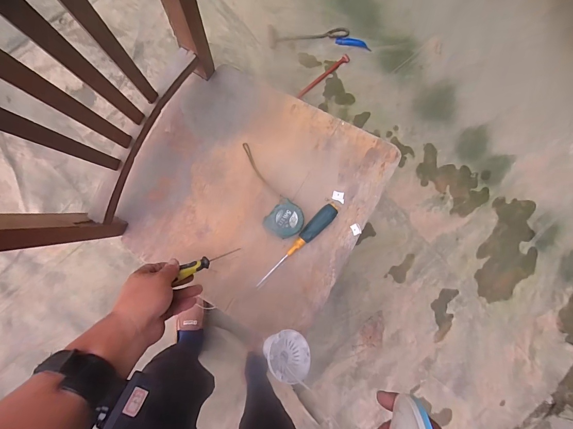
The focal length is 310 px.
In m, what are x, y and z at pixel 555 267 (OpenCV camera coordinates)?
(1.073, 0.211, 1.216)

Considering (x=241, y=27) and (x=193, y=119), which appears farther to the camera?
(x=241, y=27)

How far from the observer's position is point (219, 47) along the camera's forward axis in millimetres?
1018

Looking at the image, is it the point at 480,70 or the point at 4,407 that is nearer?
the point at 4,407

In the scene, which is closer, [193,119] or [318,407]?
[193,119]

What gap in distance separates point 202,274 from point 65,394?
0.977 ft

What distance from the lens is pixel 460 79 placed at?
44.59 inches

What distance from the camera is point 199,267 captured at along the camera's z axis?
0.502 m

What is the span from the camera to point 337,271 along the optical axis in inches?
24.18

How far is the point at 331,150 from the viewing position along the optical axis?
0.610 meters

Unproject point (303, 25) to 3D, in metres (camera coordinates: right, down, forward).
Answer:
(0.060, -0.677, 1.091)

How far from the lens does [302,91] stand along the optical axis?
3.463ft

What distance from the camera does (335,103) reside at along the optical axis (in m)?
1.089

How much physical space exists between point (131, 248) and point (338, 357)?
2.767ft

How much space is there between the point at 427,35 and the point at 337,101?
406 millimetres

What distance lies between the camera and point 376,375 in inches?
43.98

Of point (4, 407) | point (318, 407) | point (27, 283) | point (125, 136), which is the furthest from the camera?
point (318, 407)

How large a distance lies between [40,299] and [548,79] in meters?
1.903

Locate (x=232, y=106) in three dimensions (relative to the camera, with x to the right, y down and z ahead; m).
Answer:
(-0.101, -0.203, 0.574)

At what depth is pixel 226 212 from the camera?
58.3cm

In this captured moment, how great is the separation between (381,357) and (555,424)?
719 mm

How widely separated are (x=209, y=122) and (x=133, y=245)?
267 mm

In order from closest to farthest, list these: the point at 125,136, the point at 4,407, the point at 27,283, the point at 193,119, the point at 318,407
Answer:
the point at 4,407 → the point at 125,136 → the point at 193,119 → the point at 27,283 → the point at 318,407
